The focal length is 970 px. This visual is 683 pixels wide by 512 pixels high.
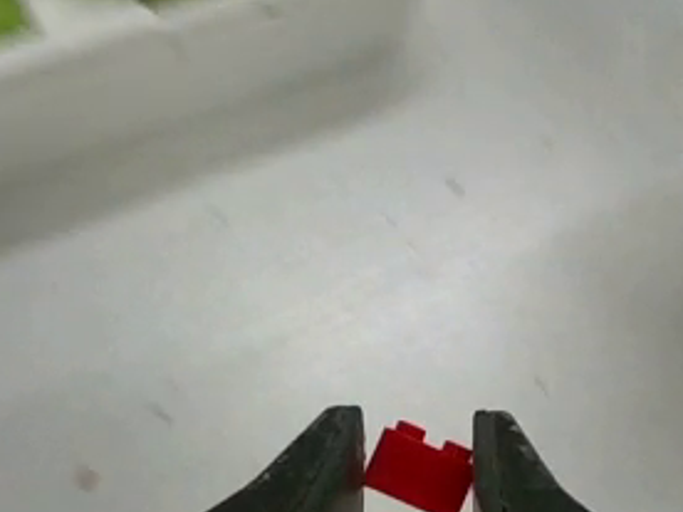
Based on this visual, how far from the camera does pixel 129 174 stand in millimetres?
281

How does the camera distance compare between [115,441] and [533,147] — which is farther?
[533,147]

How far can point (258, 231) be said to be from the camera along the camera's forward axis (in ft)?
0.909

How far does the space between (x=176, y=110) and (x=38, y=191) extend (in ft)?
0.143

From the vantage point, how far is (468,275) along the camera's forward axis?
27.6cm

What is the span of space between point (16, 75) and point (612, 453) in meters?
0.177

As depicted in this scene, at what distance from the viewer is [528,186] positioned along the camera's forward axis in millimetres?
286

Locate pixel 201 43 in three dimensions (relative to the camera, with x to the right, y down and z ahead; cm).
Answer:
(-3.3, -5.1, 24.7)

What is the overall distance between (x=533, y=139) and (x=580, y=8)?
5.0cm

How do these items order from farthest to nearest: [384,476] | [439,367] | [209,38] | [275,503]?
[439,367], [209,38], [384,476], [275,503]

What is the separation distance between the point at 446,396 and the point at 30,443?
0.355 ft

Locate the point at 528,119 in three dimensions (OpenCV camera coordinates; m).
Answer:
(0.057, -0.041, 0.293)

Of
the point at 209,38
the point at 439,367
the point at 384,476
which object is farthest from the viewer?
the point at 439,367

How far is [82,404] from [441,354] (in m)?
0.095

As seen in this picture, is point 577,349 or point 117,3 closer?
point 577,349

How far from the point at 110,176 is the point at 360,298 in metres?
0.077

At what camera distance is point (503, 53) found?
0.300 meters

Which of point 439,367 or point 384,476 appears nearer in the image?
point 384,476

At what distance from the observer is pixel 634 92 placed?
0.298 m

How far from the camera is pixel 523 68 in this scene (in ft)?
0.979

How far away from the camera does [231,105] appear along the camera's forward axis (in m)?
0.289

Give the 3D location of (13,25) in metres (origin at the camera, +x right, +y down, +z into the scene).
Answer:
(-0.081, -0.057, 0.260)

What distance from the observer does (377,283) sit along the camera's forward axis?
274mm
